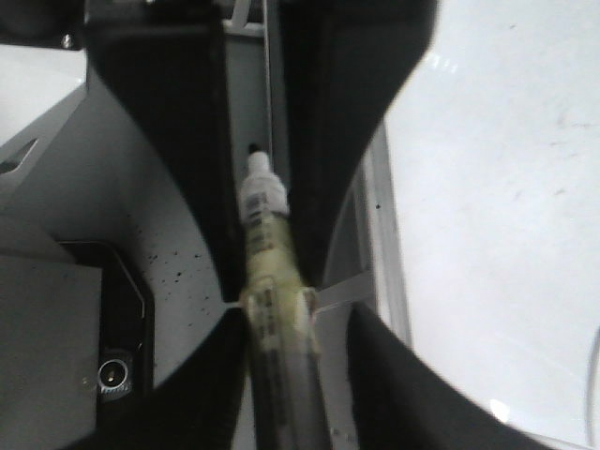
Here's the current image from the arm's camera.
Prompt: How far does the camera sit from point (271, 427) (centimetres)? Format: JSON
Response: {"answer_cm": 8.2}

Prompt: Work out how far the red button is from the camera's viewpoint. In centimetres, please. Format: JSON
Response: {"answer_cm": null}

